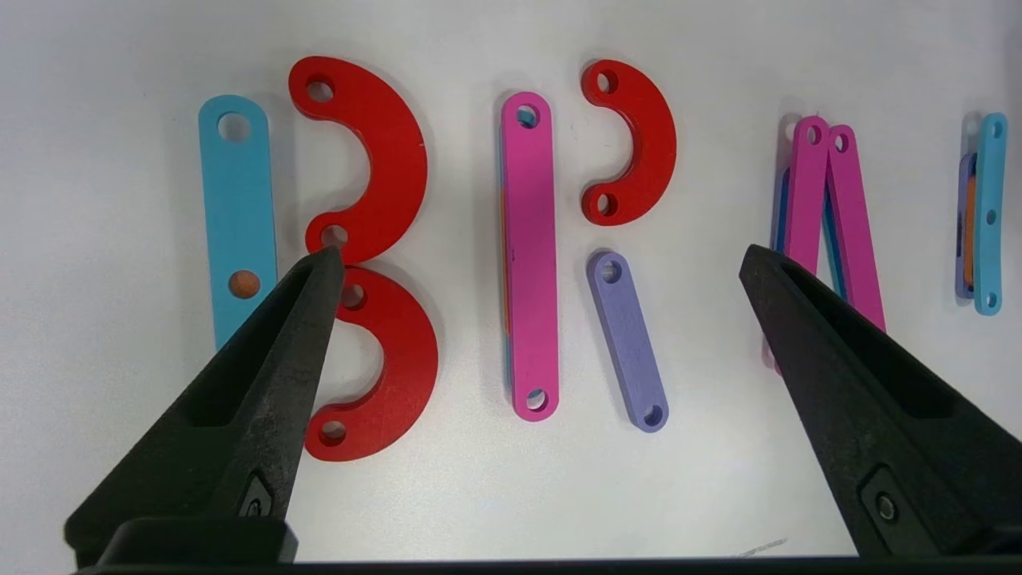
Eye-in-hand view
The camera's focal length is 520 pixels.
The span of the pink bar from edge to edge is 0.02 meters.
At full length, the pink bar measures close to 0.13 meters.
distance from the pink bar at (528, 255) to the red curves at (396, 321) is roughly 0.06 meters
